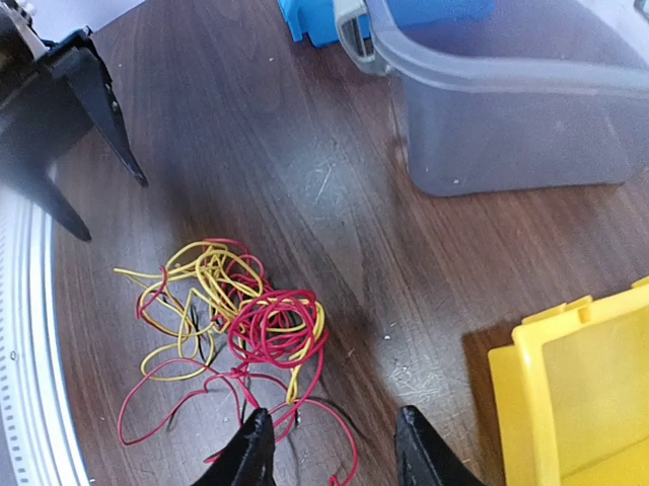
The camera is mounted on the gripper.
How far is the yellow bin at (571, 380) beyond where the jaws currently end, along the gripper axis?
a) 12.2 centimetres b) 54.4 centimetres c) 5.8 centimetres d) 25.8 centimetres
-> c)
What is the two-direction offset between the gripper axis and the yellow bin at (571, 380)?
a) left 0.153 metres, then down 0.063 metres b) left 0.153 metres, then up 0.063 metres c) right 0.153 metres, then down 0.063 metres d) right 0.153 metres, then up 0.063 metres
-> c)
